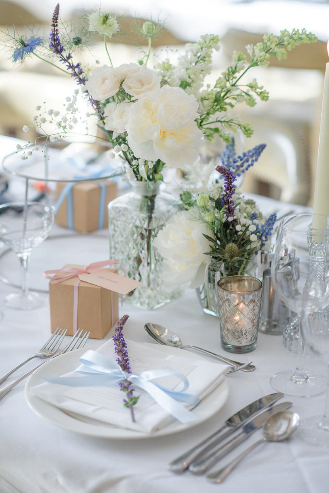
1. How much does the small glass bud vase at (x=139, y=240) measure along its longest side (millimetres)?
187 millimetres
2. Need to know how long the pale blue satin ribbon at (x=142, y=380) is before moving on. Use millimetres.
172 millimetres
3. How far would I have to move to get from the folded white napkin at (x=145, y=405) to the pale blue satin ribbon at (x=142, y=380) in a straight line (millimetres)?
30 millimetres
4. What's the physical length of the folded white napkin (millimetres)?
211 millimetres
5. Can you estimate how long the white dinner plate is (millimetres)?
203 millimetres
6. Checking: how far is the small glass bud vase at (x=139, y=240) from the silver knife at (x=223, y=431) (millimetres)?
376 millimetres
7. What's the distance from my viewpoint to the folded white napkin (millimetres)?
770 millimetres
